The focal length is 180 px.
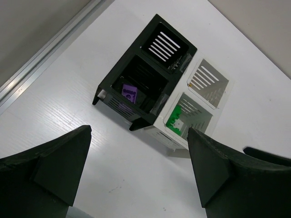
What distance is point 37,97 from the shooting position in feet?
1.170

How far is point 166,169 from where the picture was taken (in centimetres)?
42.2

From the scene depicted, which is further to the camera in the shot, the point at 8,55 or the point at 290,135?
the point at 290,135

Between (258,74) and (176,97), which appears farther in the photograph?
(258,74)

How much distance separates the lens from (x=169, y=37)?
14.04 inches

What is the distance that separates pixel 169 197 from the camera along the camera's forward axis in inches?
16.16

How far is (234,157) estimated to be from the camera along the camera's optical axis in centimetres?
8.2

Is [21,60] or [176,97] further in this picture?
[21,60]

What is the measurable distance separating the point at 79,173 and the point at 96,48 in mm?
355

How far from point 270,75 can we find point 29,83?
0.732 meters

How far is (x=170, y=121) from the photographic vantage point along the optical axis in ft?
1.209

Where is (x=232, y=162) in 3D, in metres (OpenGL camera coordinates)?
(0.037, -0.022, -0.075)

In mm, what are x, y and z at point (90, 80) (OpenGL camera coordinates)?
(-124, 67, -399)

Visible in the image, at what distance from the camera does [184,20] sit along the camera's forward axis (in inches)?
21.00

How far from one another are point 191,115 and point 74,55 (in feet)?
0.955

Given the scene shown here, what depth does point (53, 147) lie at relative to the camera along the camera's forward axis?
9.5 cm

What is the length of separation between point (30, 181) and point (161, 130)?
0.768ft
